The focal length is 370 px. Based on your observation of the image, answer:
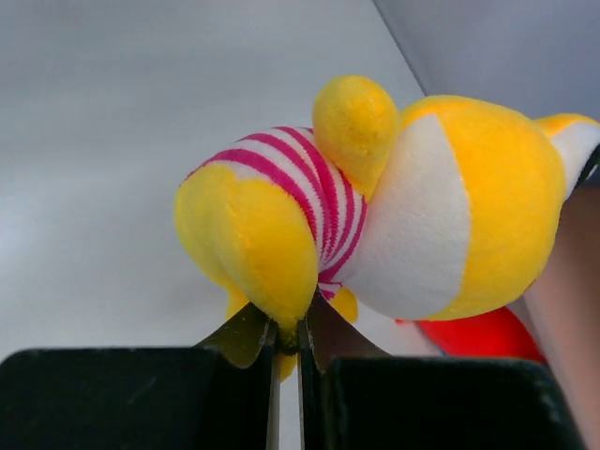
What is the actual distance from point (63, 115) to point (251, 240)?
0.356m

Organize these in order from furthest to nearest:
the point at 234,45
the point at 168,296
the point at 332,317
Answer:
the point at 234,45 > the point at 168,296 > the point at 332,317

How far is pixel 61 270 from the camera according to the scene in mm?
314

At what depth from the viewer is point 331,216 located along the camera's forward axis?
0.374 ft

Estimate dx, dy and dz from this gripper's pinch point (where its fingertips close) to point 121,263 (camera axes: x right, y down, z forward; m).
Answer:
(-0.160, 0.013, 0.186)

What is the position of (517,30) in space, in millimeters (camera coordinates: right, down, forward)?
(289, -263, 482)

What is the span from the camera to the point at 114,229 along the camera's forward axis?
0.341 meters

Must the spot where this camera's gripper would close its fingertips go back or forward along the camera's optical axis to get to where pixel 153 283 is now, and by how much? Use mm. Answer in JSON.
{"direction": "forward", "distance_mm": 192}

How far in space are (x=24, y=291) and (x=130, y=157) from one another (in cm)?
15.2

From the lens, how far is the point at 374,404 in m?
0.031

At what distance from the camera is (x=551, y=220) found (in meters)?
0.123

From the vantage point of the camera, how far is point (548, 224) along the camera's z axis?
12.2 cm

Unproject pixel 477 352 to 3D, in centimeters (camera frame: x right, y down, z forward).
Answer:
(19.7, 13.8, 40.4)

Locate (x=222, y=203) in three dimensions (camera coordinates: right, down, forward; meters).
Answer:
(-0.021, -0.007, 0.100)

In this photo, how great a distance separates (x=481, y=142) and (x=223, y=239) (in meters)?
0.087

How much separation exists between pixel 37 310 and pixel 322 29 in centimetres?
49.5

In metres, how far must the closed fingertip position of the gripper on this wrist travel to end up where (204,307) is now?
0.229

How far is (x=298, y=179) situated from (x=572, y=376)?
1.169ft

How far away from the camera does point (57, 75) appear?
0.362 metres

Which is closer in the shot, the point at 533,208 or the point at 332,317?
the point at 332,317

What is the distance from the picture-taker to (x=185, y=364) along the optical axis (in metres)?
0.033

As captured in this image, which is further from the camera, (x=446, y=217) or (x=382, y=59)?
(x=382, y=59)

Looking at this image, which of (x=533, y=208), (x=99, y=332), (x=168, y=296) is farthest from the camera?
(x=168, y=296)

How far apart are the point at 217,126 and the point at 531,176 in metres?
0.357

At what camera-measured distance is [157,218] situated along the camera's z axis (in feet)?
1.181

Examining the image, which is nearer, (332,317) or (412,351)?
(332,317)

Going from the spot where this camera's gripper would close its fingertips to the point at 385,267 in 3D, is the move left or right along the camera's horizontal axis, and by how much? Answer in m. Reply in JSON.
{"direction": "right", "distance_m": 0.034}
